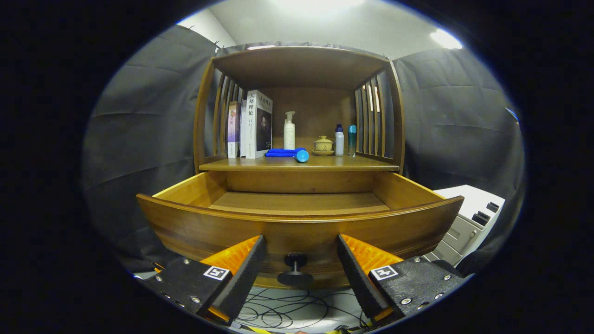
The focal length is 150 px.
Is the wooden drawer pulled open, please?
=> Yes, it is open
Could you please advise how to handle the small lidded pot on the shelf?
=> Gently, keeping it upright and the lid on
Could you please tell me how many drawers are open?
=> One
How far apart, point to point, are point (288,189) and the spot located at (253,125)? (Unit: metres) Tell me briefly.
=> Estimated: 0.258 m.
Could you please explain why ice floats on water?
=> Ice floats because it is less dense than liquid water.
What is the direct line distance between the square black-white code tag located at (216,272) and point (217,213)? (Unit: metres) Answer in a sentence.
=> My estimate is 0.085 m.
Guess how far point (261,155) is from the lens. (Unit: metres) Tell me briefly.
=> Close to 0.524 m.
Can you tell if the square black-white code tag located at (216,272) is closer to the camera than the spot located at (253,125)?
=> yep
